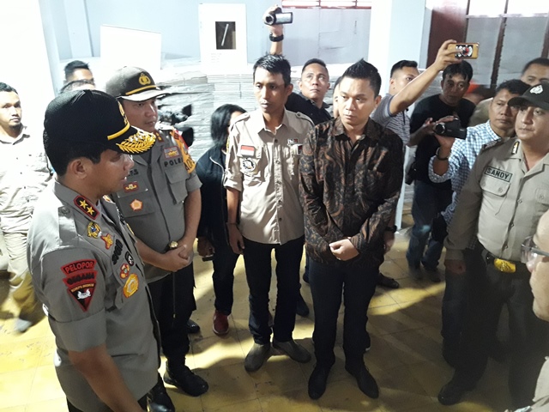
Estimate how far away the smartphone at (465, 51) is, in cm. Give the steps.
Edge pixels: (448, 49), (478, 49)
Actual size parallel to the image plane ≈ 15.1 cm
Size in the image = 478 − 448 = 30 px
Focal length ≈ 440 px
Distance from the camera = focal length × actual size / size in the image = 440 × 15.1 / 30 = 221.5 cm
